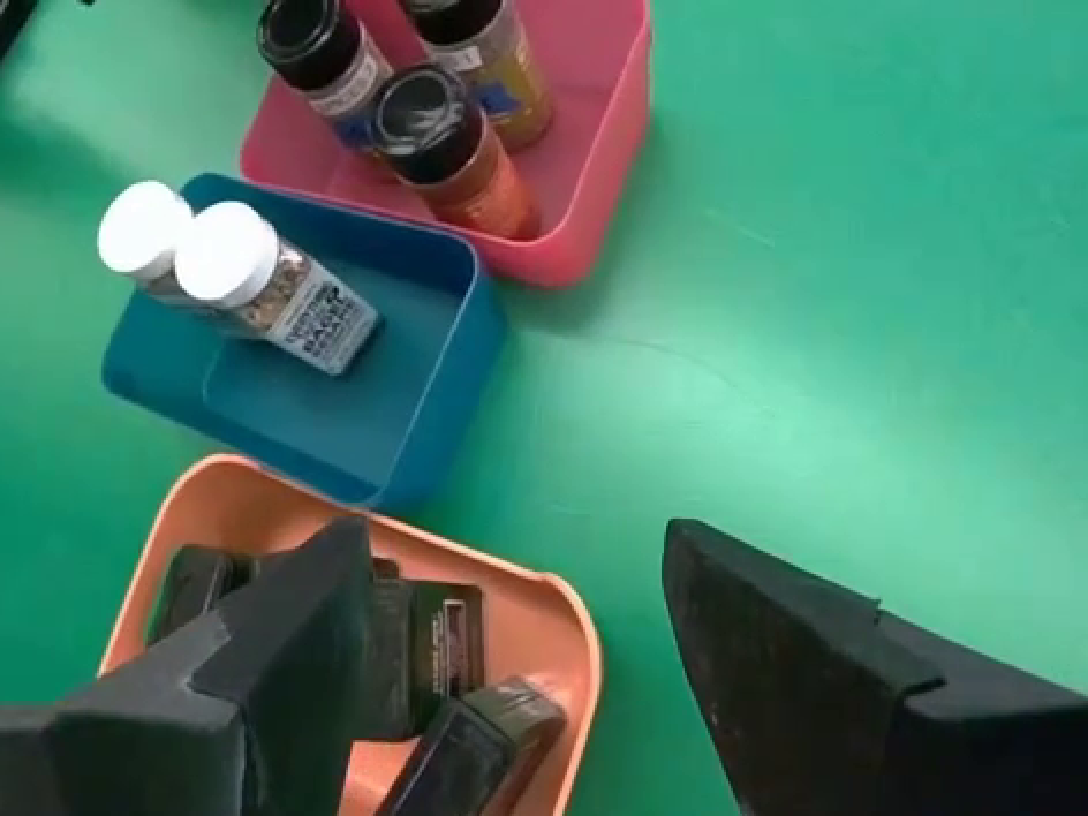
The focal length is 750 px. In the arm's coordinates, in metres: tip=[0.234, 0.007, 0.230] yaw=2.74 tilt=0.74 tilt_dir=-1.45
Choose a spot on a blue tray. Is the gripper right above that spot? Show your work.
Blue tray: at (358, 434)
Going straight down, the gripper lands at: (707, 597)
Error right in the picture ≈ -0.169 m
Error up in the picture ≈ 0.085 m
Picture right, in the arm's axes = (cos(yaw), sin(yaw)) = (cos(2.74), sin(2.74)) = (-0.920, 0.391)
Picture up, in the arm's axes = (-sin(yaw), cos(yaw)) = (-0.391, -0.920)
Move = error right × picture right + error up × picture up = -0.169 × (-0.920, 0.391) + 0.085 × (-0.391, -0.920) = (0.122, -0.144) m
Goal = tip + move = (0.234, 0.007) + (0.122, -0.144) = (0.356, -0.137) m
Length of the move = √(0.122² + (-0.144)²) = 0.189 m
Lined up (within 0.02 m)? 0.189 ≥ 0.02, so no
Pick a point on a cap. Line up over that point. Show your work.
Cap: at (229, 238)
Going straight down, the gripper lands at: (707, 597)
Error right in the picture ≈ -0.171 m
Error up in the picture ≈ 0.148 m
Picture right, in the arm's axes = (cos(yaw), sin(yaw)) = (cos(2.74), sin(2.74)) = (-0.920, 0.391)
Picture up, in the arm's axes = (-sin(yaw), cos(yaw)) = (-0.391, -0.920)
Move = error right × picture right + error up × picture up = -0.171 × (-0.920, 0.391) + 0.148 × (-0.391, -0.920) = (0.099, -0.203) m
Goal = tip + move = (0.234, 0.007) + (0.099, -0.203) = (0.333, -0.196) m
Length of the move = √(0.099² + (-0.203)²) = 0.226 m
Lined up before the move (within 0.02 m)? 0.226 ≥ 0.02, so no
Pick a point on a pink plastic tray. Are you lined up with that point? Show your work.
Pink plastic tray: at (598, 68)
Going straight down, the gripper lands at: (707, 597)
Error right in the picture ≈ -0.028 m
Error up in the picture ≈ 0.254 m
Picture right, in the arm's axes = (cos(yaw), sin(yaw)) = (cos(2.74), sin(2.74)) = (-0.920, 0.391)
Picture up, in the arm's axes = (-sin(yaw), cos(yaw)) = (-0.391, -0.920)
Move = error right × picture right + error up × picture up = -0.028 × (-0.920, 0.391) + 0.254 × (-0.391, -0.920) = (-0.074, -0.245) m
Goal = tip + move = (0.234, 0.007) + (-0.074, -0.245) = (0.160, -0.238) m
Length of the move = √((-0.074)² + (-0.245)²) = 0.256 m
Lined up (within 0.02 m)? 0.256 ≥ 0.02, so no
